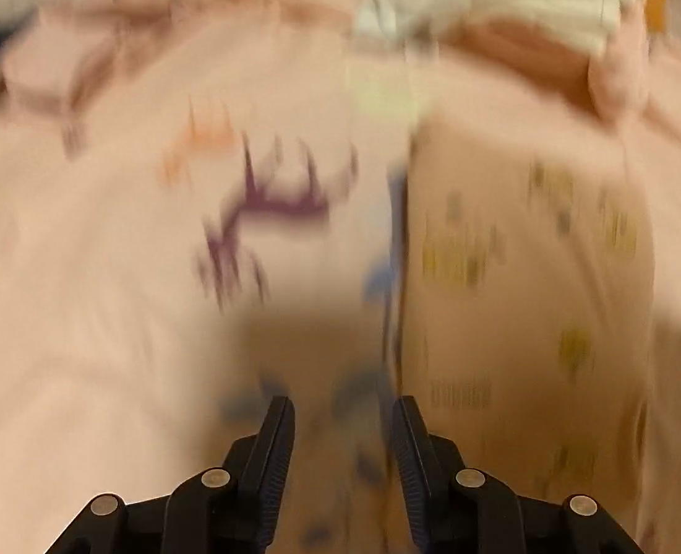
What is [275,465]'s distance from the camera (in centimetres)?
8.4

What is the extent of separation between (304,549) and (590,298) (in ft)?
0.670

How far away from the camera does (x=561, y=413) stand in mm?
163

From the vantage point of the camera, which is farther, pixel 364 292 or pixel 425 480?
pixel 364 292

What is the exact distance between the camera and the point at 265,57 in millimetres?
254

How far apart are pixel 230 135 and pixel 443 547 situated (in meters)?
0.235

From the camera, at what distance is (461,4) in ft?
0.729

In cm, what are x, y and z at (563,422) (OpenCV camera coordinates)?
(11.6, 7.3, 16.1)

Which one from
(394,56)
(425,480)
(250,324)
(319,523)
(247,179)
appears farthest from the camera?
(394,56)

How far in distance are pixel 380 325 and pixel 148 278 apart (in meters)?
0.124

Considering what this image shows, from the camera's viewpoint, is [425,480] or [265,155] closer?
[425,480]

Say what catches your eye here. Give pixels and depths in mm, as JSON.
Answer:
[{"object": "bed sheet", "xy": [59, 319], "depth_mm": 170}]

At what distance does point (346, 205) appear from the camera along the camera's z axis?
0.204m

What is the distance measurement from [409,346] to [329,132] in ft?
0.456

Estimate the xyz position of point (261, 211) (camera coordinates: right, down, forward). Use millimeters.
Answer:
(-43, -36, 201)

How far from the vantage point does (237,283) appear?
0.605 feet

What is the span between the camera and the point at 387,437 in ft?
0.525

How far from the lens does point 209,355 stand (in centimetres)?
16.9
